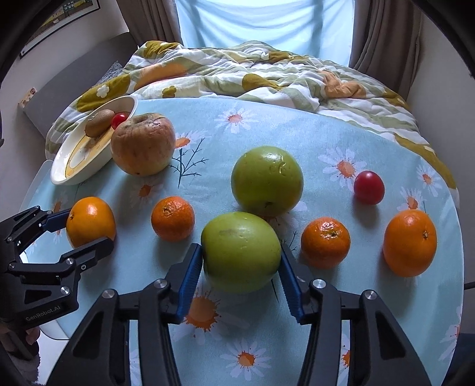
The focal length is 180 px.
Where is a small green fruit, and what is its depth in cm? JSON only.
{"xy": [241, 247], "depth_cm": 9.6}
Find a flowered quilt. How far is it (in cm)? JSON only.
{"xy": [343, 85], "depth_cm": 53.8}
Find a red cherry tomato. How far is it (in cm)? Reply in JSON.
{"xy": [368, 185], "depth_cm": 13.2}
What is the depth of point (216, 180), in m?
0.174
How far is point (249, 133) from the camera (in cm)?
20.3
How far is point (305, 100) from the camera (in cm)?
46.2
